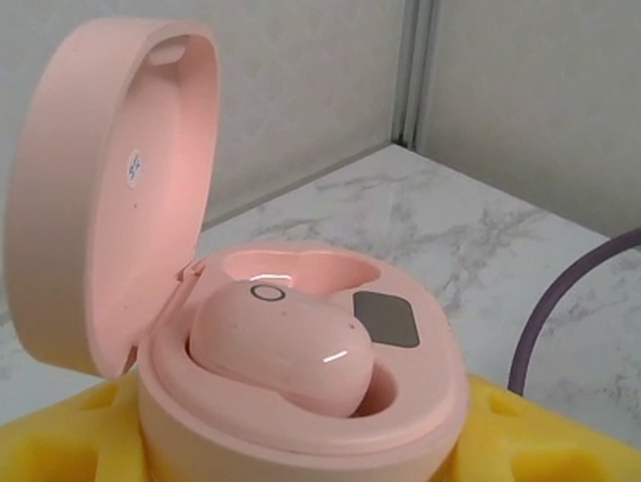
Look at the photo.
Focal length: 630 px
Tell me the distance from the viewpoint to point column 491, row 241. 70.6cm
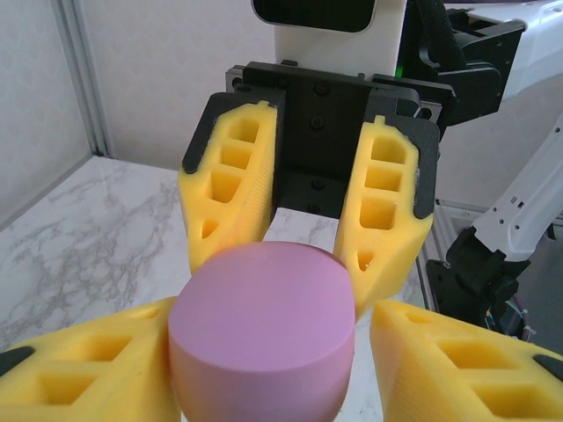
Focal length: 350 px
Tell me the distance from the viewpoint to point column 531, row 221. 39.7cm
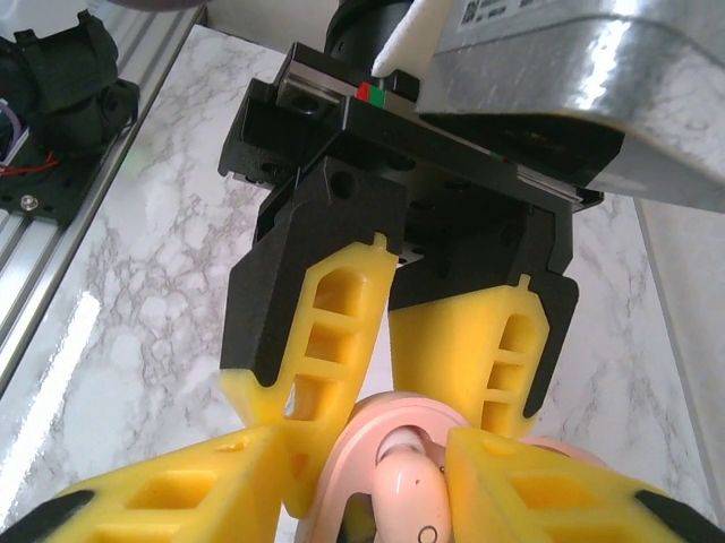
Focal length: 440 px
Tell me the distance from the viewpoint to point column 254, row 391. 9.0cm
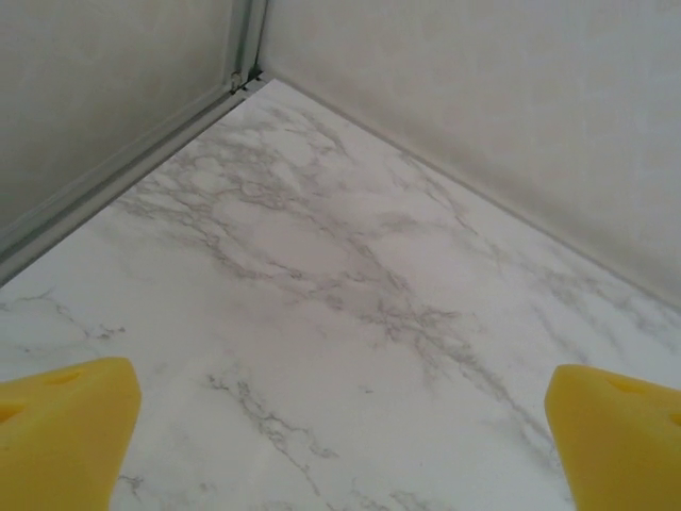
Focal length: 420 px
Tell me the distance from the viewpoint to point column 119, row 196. 33.1cm
